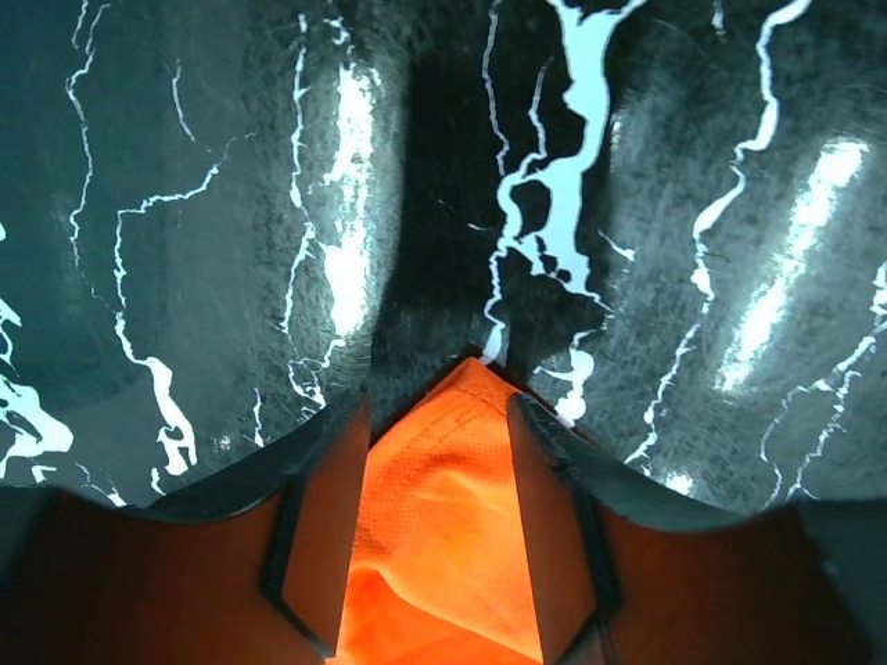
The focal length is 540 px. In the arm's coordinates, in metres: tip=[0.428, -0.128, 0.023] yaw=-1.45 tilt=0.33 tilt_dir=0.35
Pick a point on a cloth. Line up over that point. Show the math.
Cloth: at (438, 592)
Spot straight below the gripper: (441, 388)
Error right in the picture ~ 0.000 m
Error up in the picture ~ -0.074 m
Picture right, in the arm's axes = (cos(yaw), sin(yaw)) = (cos(-1.45), sin(-1.45)) = (0.121, -0.993)
Picture up, in the arm's axes = (-sin(yaw), cos(yaw)) = (0.993, 0.121)
Move = error right * picture right + error up * picture up = 0.000 * (0.121, -0.993) + (-0.074) * (0.993, 0.121) = (-0.073, -0.009) m
Goal = tip + move = (0.428, -0.128) + (-0.073, -0.009) = (0.355, -0.137) m
Length of the move = sqrt((-0.073)**2 + (-0.009)**2) = 0.074 m
Lined up before the move (within 0.02 m)? 0.074 >= 0.02, so no
